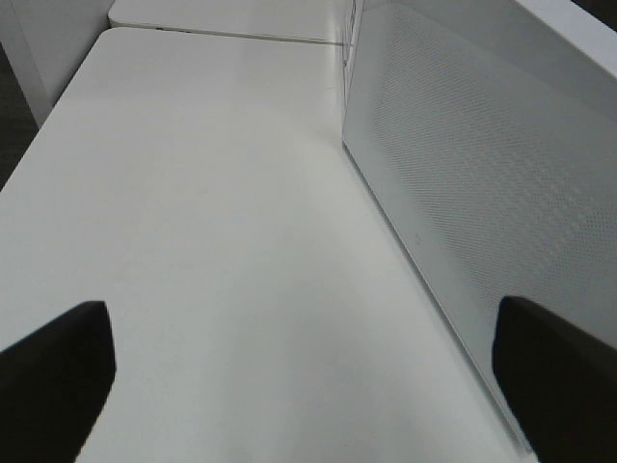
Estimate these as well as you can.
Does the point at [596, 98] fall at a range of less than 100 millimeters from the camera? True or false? False
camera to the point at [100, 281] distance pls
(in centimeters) 41 centimeters
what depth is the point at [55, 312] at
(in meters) 0.39 meters
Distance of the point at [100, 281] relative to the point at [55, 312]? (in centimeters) 4 centimeters
